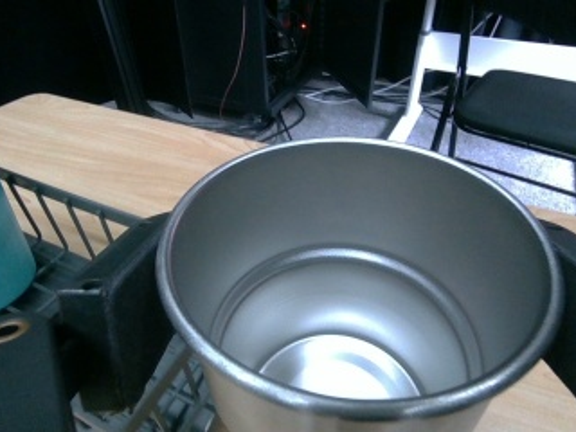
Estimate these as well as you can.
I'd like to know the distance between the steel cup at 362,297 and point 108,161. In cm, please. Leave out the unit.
40.7
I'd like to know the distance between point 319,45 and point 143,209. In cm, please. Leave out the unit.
188.0
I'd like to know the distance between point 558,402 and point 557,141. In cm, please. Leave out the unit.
75.1
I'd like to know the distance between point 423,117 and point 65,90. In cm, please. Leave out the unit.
148.4
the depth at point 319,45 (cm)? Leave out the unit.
201.9
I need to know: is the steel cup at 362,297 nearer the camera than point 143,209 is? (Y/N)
Y.
